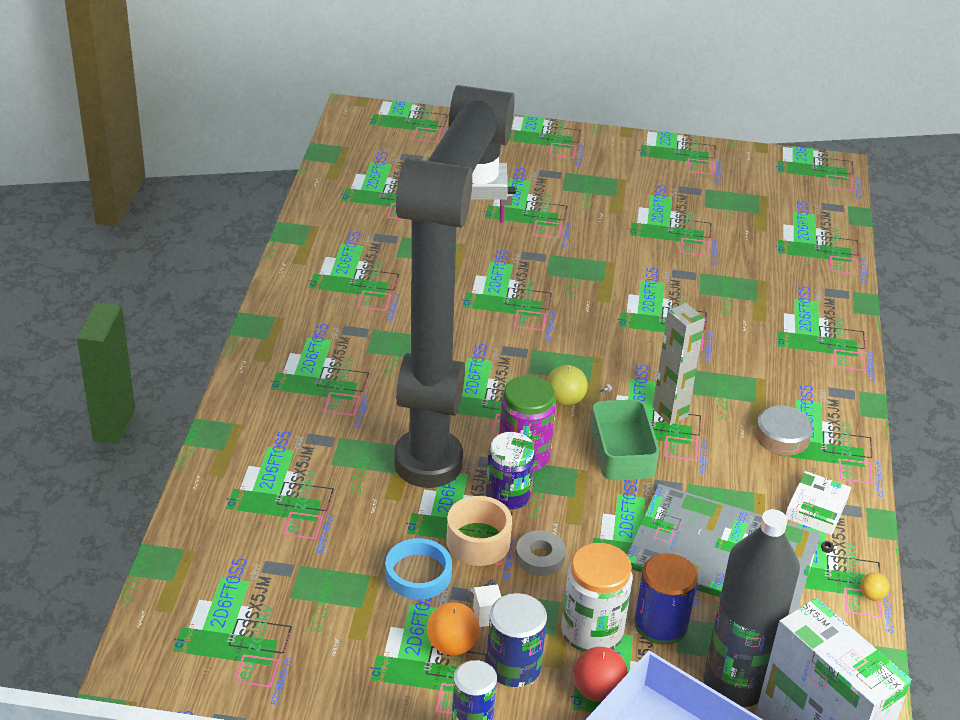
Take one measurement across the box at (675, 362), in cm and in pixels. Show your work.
Real size ≈ 5.7 cm
Edges: (660, 360), (696, 367)
Size in pixels = sqrt((696 - 660)^2 + (367 - 360)^2) = 37 px
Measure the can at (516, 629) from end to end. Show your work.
Real size ≈ 12.5 cm
Edges: (512, 686), (519, 594)
Size in pixels = sqrt((519 - 512)^2 + (686 - 594)^2) = 92 px
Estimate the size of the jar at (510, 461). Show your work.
Real size ≈ 11.1 cm
Edges: (507, 507), (513, 432)
Size in pixels = sqrt((513 - 507)^2 + (507 - 432)^2) = 75 px
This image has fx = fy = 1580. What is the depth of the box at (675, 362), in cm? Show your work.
Depth = focal length * real size / size in pixels = 1580 * 5.7 / 37 = 243.4 cm
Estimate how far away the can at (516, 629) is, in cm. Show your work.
Depth = focal length * real size / size in pixels = 1580 * 12.5 / 92 = 214.7 cm
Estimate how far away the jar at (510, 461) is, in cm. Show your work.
Depth = focal length * real size / size in pixels = 1580 * 11.1 / 75 = 233.8 cm
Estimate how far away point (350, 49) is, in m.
4.235
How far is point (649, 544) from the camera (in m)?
2.274
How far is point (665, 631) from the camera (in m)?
2.127
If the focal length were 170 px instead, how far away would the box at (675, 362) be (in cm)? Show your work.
Depth = focal length * real size / size in pixels = 170 * 5.7 / 37 = 26.2 cm
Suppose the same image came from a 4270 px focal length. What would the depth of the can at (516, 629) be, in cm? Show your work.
Depth = focal length * real size / size in pixels = 4270 * 12.5 / 92 = 580.2 cm
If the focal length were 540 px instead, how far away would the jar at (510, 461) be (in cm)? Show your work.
Depth = focal length * real size / size in pixels = 540 * 11.1 / 75 = 79.9 cm
